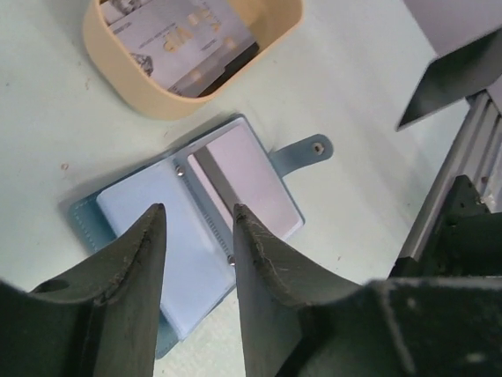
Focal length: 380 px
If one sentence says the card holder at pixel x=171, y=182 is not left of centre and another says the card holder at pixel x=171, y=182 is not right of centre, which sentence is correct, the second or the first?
the second
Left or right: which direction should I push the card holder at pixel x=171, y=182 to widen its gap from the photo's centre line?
left
